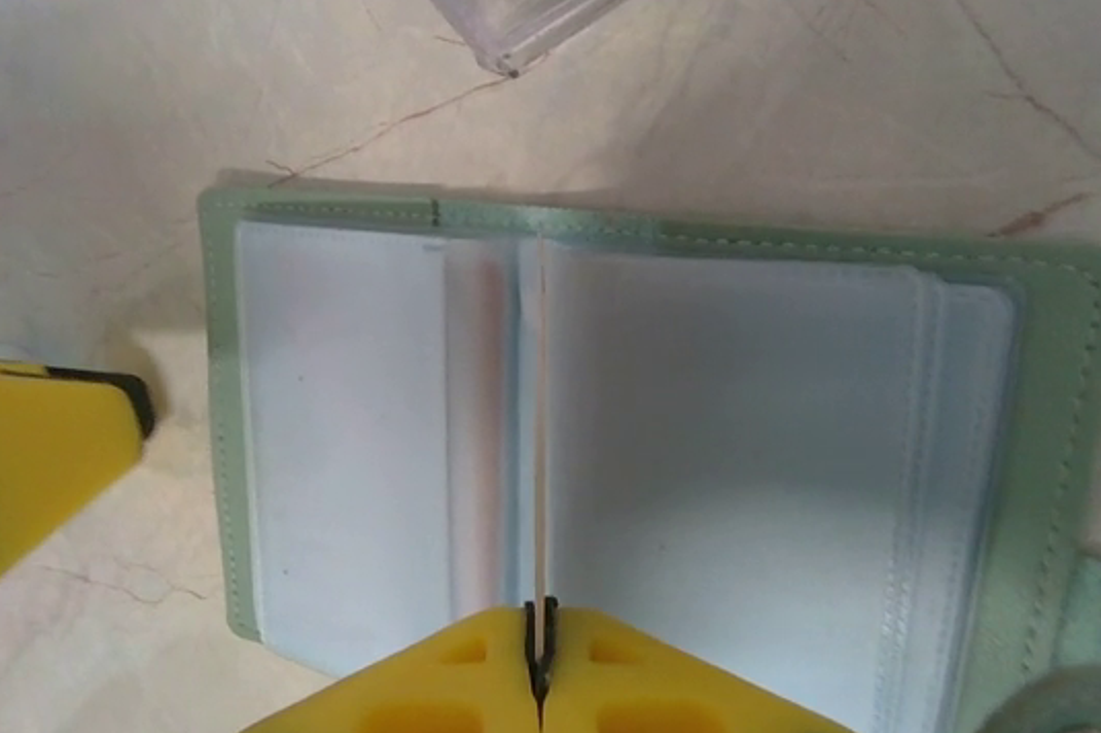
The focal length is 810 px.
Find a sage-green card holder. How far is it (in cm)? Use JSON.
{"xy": [818, 441], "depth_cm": 11.8}
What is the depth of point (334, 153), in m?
0.155
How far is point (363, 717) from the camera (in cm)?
6.8
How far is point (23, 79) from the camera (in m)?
0.198
